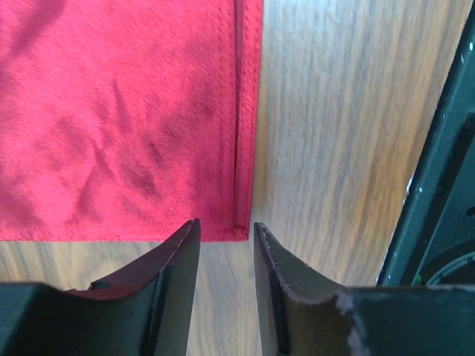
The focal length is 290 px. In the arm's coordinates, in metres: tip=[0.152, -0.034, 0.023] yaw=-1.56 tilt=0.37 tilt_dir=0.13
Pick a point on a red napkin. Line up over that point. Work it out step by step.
Red napkin: pixel (129, 96)
Where the gripper would land: (228, 212)
Error right in the picture ≈ -0.044 m
Error up in the picture ≈ 0.062 m
Picture right, in the arm's axes = (cos(yaw), sin(yaw)) = (cos(-1.56), sin(-1.56)) = (0.011, -1.000)
Picture up, in the arm's axes = (-sin(yaw), cos(yaw)) = (1.000, 0.011)
Move = error right × picture right + error up × picture up = -0.044 × (0.011, -1.000) + 0.062 × (1.000, 0.011) = (0.062, 0.045) m
Goal = tip + move = (0.152, -0.034) + (0.062, 0.045) = (0.214, 0.011) m
Distance to move = √(0.062² + 0.045²) = 0.077 m
Lined up to begin with (within 0.02 m)? 0.077 ≥ 0.02, so no
